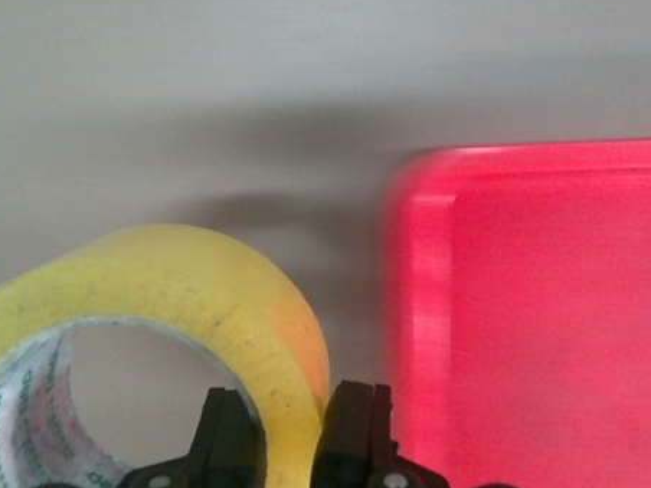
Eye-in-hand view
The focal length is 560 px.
What is the depth value of the red tray @ (586,364) (mm)? A rough figure will do.
340
The tape @ (143,307) or point (460,20), which one's closer?
tape @ (143,307)
what is distance of point (65,421) to the camera
In mm, please. A rough figure will do.
186
Estimate depth: point (388,166). In mm, please. A rough figure will do.
305
how far is it point (65,421) to the tape @ (143,307)
In mm, please. A rough figure will do.
82
Of point (432,292) and point (39,421), which one is farther from the camera?
point (432,292)
If I drew a straight line from the red tray @ (586,364) to point (267,101), how long would it be (mm)? A rough figure will do.
248
Estimate the camera's range to point (267,101). In mm, please. A rough figure will do.
295
